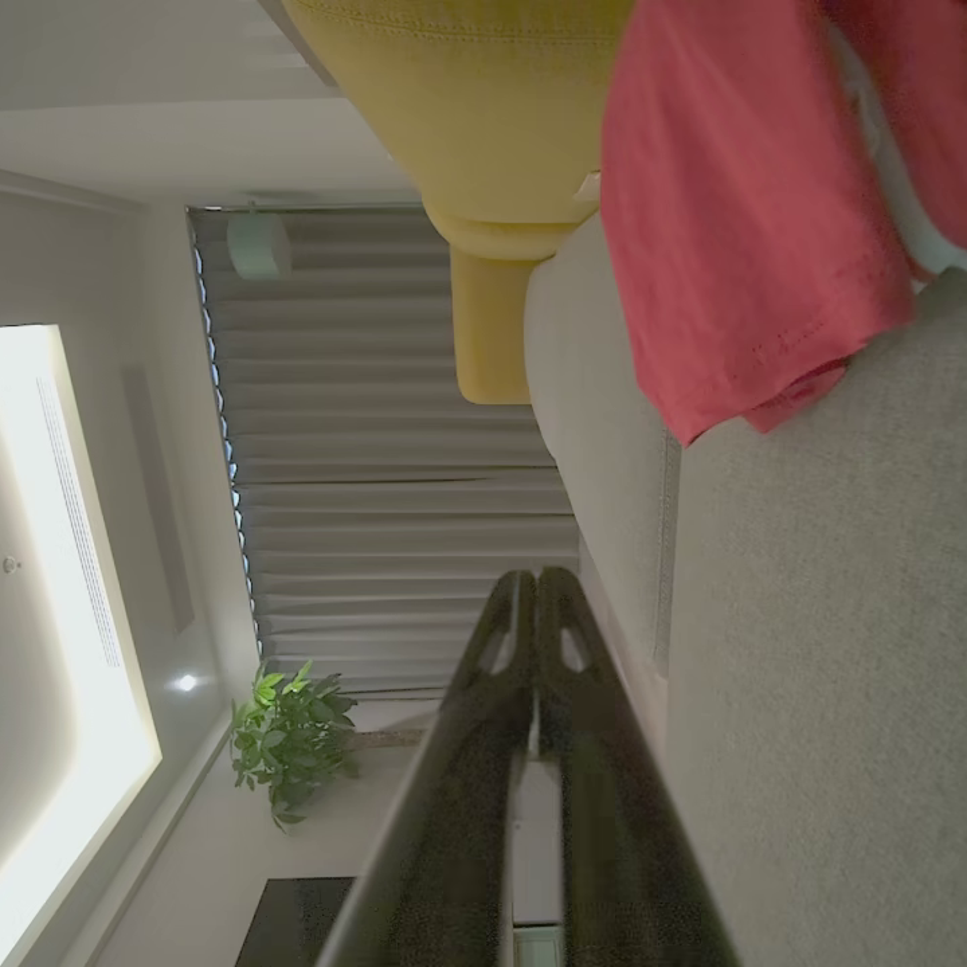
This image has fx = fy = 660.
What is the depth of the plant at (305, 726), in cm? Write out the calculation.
Actual size ≈ 74.1 cm
Edges: (236, 782), (344, 695)
Apparent size = √((344 - 236)² + (782 - 695)²) = 139 px
Depth = focal length × actual size / apparent size = 660 × 74.1 / 139 = 351.8 cm
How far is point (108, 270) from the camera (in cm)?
325.0
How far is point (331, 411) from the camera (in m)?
3.870
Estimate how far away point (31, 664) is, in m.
2.831
